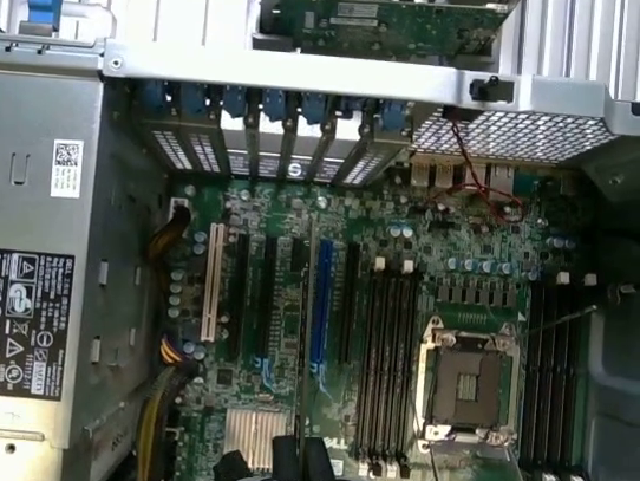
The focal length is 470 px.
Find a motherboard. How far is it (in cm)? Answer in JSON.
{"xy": [392, 319], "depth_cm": 35.2}
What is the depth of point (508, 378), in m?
0.352
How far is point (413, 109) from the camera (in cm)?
24.5
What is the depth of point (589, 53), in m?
0.382
